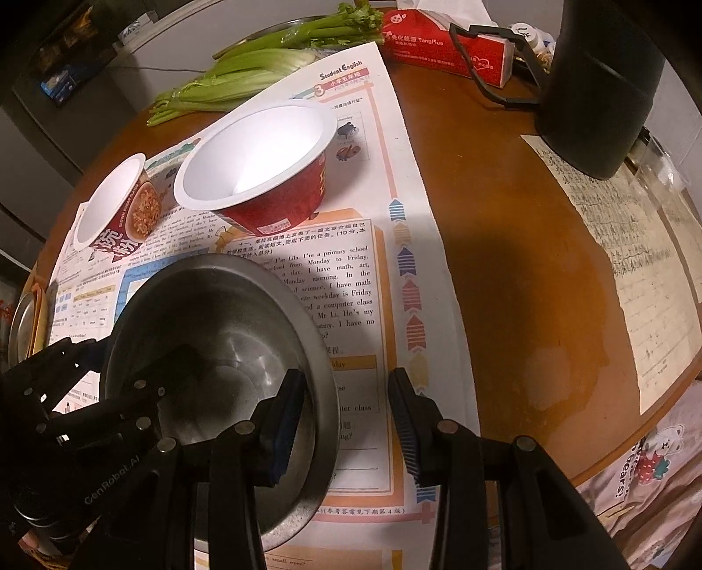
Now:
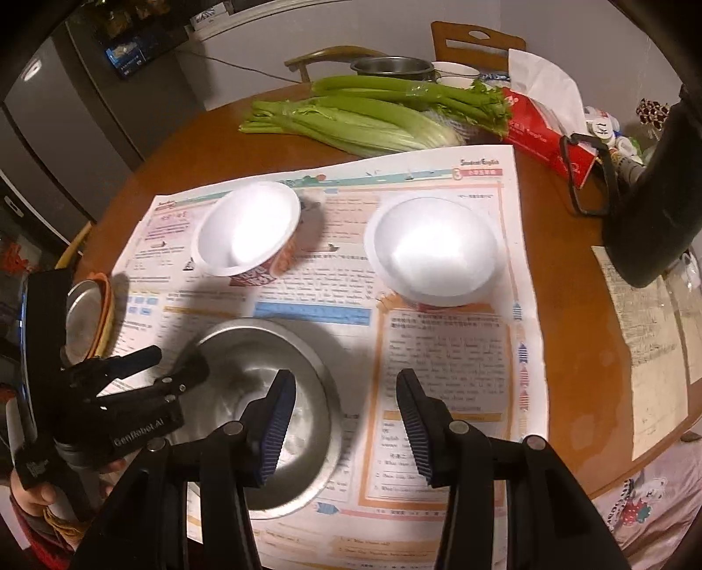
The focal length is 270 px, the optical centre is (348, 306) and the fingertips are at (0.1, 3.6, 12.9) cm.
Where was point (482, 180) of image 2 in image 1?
[347, 86]
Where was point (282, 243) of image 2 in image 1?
[121, 205]
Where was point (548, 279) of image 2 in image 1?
[456, 173]
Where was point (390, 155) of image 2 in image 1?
[254, 97]
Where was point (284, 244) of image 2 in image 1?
[124, 205]
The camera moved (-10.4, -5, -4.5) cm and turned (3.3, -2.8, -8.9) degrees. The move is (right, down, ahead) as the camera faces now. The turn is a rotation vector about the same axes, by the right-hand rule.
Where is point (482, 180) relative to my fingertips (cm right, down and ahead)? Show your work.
In image 1: (347, 86)
Lens distortion: too large to triangulate
Depth by eye ~ 23.8 cm
Right of the camera ~ 14.3 cm
Down from the camera ~ -13.4 cm
Offset = (right, down, depth) - fingertips = (14.3, -13.4, 23.8) - (0.1, 3.6, 12.9) = (14.2, -17.0, 10.9) cm
Would the fingertips close on that exact spot? no
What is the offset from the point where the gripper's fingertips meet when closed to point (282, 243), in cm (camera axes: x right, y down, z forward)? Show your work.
In image 1: (121, 205)
Lens distortion: too large to triangulate
Depth by eye ~ 20.2 cm
Right of the camera ~ -5.1 cm
Down from the camera ~ -4.9 cm
Offset = (right, down, depth) - fingertips = (-5.1, -4.9, 20.2) - (0.1, 3.6, 12.9) = (-5.2, -8.5, 7.3) cm
Would the fingertips close on that exact spot? no
